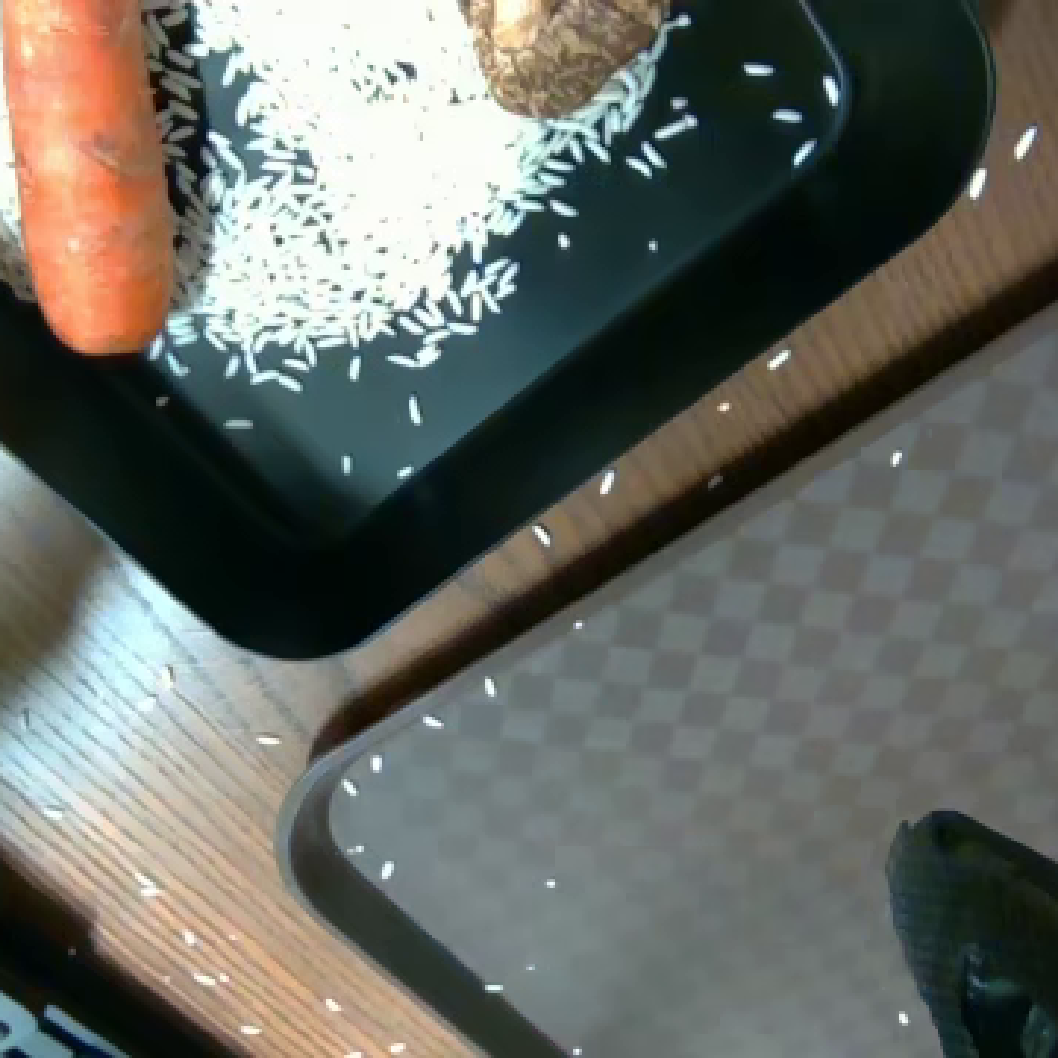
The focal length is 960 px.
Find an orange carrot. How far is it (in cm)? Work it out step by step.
Position in the image: (89, 148)
Endpoints: (20, 181), (163, 164)
Size in pixels = √((163 - 20)² + (181 - 164)²) = 144 px
Actual size ≈ 2.7 cm
Distance from the camera = focal length × actual size / size in pixels = 960 × 2.7 / 144 = 18.0 cm
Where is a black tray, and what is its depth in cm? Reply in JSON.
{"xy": [298, 548], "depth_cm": 24.2}
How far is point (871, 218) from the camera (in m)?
0.187
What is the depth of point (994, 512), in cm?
24.6
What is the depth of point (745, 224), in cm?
20.9
